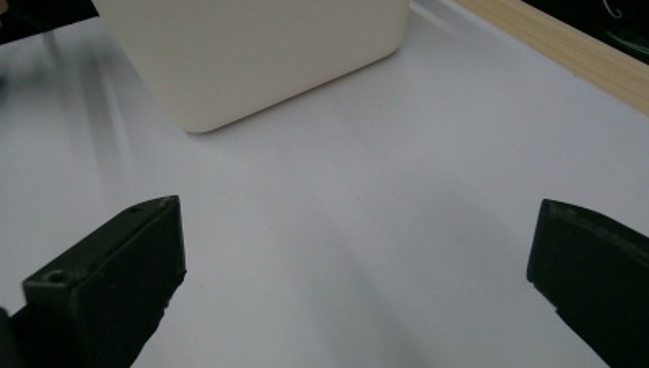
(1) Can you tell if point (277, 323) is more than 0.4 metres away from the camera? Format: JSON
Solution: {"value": false}
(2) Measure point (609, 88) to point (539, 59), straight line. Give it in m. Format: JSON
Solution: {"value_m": 0.075}
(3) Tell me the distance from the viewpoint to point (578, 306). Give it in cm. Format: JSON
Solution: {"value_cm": 7.7}
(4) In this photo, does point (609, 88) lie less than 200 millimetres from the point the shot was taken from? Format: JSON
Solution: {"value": false}
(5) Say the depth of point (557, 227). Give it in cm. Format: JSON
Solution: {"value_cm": 8.0}
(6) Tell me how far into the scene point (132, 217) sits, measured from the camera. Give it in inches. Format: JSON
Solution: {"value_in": 3.0}
